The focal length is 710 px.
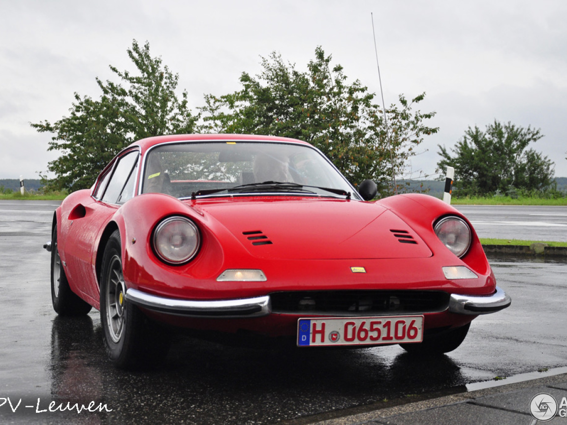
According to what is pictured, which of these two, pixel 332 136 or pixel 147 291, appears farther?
pixel 332 136

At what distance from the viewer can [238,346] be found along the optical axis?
344 cm

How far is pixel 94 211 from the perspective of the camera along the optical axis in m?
4.67

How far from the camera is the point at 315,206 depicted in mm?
3950

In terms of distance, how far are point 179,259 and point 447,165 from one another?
48.0 metres

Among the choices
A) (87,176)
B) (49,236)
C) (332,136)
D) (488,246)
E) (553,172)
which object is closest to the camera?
(488,246)

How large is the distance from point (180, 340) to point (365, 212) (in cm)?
147

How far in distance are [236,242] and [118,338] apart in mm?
902

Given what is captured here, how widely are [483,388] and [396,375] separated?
0.49 metres

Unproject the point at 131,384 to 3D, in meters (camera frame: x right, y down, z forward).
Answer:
(-0.73, 0.83, 3.39)

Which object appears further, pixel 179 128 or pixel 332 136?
pixel 179 128

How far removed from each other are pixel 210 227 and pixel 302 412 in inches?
38.9

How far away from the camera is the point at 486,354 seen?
412 cm

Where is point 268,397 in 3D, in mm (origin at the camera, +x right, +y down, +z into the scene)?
(-68, 840, 3205)

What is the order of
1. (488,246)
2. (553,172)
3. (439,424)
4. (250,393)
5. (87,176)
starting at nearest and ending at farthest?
(439,424), (250,393), (488,246), (87,176), (553,172)

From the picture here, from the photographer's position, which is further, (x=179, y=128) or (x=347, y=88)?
(x=179, y=128)

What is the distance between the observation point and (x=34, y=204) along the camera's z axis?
28377 millimetres

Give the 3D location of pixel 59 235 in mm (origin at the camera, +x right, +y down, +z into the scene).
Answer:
(-1682, 172, 5325)

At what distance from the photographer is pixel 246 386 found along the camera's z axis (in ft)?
11.1

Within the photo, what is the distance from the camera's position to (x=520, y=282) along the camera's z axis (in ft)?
24.2

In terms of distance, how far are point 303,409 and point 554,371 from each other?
1.49 m

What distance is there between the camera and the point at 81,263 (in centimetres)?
448

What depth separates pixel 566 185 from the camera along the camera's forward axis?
124 feet
